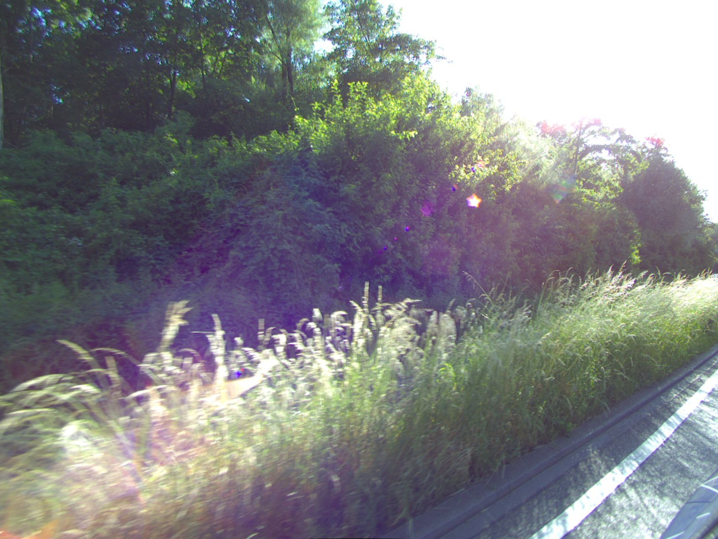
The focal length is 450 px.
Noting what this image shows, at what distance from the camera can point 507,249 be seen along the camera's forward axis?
40.3 ft

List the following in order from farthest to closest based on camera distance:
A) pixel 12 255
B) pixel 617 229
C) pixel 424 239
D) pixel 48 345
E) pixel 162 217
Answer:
pixel 617 229, pixel 424 239, pixel 162 217, pixel 12 255, pixel 48 345

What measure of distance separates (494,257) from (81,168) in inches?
430

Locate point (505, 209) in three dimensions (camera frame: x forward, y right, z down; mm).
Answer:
(12278, 4024, -1581)

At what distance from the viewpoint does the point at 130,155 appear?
12180mm

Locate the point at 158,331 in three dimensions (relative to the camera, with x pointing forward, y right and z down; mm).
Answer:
(5352, -2416, 717)

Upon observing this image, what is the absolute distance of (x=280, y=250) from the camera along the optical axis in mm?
7062

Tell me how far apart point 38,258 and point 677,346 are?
407 inches

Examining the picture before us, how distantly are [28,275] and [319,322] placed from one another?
4.26 metres

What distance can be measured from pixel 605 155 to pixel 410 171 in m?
32.8

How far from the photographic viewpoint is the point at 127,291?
6.34m

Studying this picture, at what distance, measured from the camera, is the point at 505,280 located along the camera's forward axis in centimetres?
1174

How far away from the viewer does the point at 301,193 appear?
7483mm

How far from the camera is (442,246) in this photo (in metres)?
10.4

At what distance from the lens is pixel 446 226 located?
1028cm

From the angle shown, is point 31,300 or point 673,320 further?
point 673,320

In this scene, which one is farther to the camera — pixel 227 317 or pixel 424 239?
pixel 424 239

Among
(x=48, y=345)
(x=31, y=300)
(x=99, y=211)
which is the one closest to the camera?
(x=48, y=345)

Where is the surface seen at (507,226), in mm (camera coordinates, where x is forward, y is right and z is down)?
(12174, 4066, -1126)

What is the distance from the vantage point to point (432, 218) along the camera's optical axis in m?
10.5

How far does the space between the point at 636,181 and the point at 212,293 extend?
45958mm

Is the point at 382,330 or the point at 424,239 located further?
the point at 424,239

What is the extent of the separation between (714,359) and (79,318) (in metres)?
9.92
